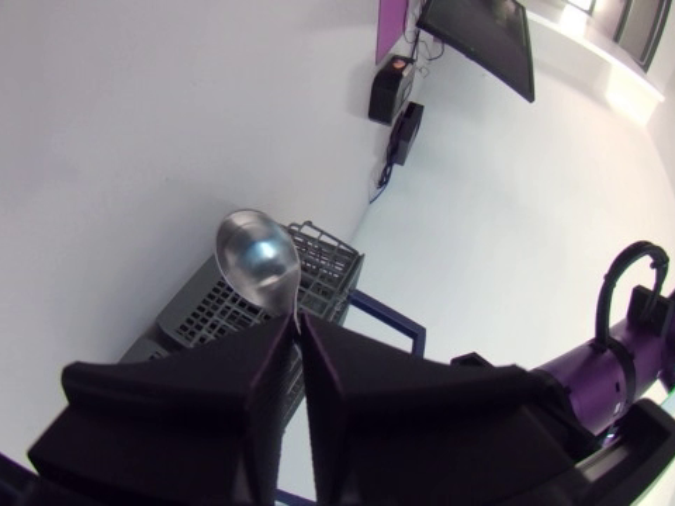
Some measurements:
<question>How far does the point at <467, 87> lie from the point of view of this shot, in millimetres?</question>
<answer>1457 millimetres.</answer>
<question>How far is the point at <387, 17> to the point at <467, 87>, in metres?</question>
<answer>1.262 metres.</answer>
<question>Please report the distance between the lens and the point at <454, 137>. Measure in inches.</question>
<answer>48.8 inches.</answer>
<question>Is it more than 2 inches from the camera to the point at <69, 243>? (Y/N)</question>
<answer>Y.</answer>
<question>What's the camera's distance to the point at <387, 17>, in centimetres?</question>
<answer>45.5 centimetres.</answer>
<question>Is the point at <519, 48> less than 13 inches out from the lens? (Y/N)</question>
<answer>N.</answer>
